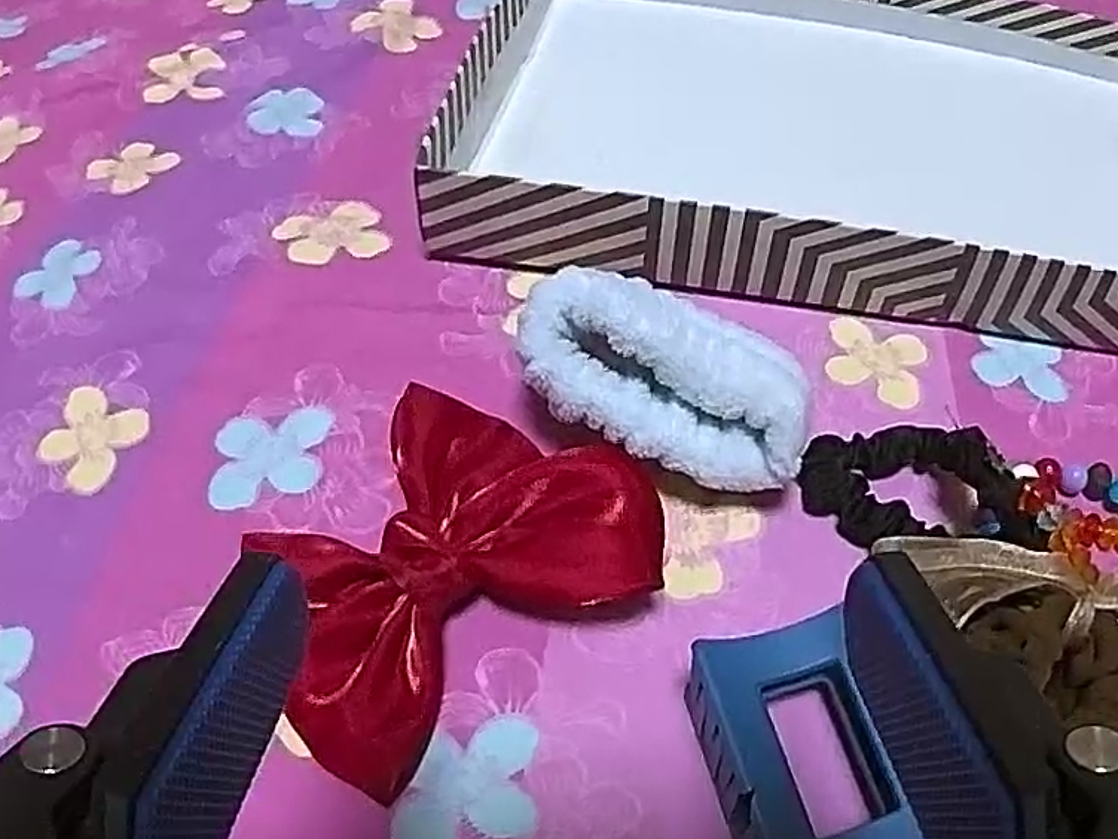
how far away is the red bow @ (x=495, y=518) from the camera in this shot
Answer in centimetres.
about 21.9 centimetres
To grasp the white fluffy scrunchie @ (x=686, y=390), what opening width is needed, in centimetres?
about 4.4 centimetres
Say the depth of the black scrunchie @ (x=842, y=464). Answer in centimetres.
about 24.5 centimetres
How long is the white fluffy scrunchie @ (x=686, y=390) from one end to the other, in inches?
about 3.1 inches
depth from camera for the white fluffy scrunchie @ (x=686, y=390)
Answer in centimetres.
about 23.3 centimetres
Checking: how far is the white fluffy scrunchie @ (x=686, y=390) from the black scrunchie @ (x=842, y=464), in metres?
about 0.052 metres
